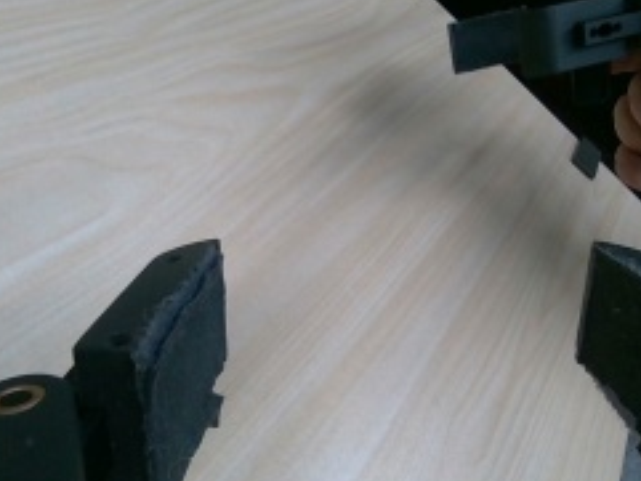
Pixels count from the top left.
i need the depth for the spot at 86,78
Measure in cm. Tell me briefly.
The spot at 86,78 lies at roughly 22.8 centimeters from the camera.

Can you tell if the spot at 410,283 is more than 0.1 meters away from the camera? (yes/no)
yes

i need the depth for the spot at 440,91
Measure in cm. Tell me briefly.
The estimated depth of the spot at 440,91 from the camera is 36.0 centimeters.

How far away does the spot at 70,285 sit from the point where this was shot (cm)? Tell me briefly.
From where the picture was taken, the spot at 70,285 is about 18.0 centimeters away.

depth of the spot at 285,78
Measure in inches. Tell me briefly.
The camera is separated from the spot at 285,78 by 11.4 inches.

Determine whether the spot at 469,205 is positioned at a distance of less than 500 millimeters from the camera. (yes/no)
yes

